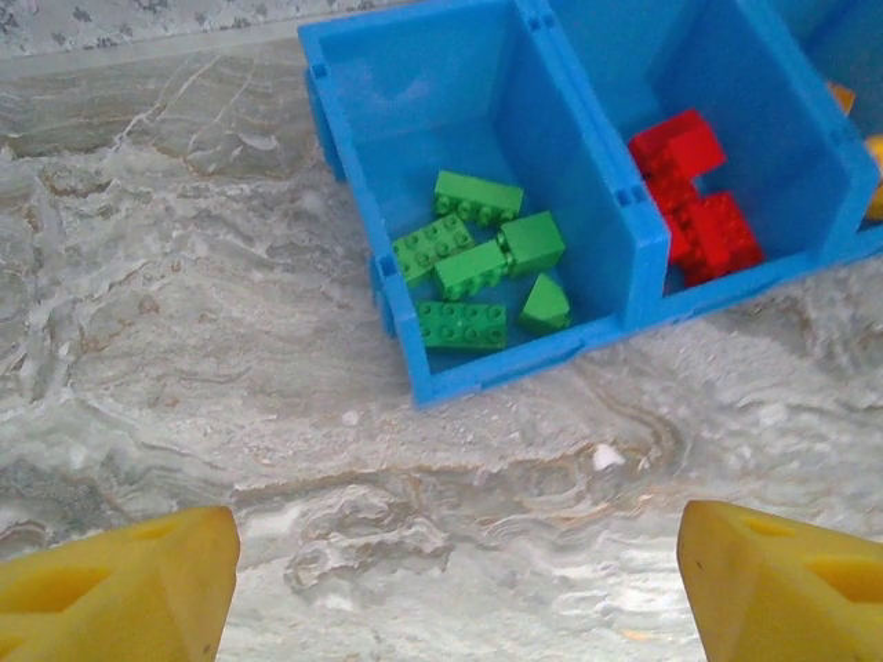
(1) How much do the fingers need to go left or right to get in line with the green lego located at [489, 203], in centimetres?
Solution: right by 2.4 centimetres
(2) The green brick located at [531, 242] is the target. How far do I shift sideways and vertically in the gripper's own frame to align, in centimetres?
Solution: right by 5.5 centimetres, down by 3.7 centimetres
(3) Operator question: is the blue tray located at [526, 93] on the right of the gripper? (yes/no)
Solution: yes
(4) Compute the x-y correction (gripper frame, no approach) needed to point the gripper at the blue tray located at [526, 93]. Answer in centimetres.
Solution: right by 4.9 centimetres, up by 6.0 centimetres
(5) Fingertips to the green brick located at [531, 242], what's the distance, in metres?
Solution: 0.314 metres
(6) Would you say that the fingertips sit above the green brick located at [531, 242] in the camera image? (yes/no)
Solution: no
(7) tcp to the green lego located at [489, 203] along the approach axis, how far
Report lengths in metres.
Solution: 0.326 metres
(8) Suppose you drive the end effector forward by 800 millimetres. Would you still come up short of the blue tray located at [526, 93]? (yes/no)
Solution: no
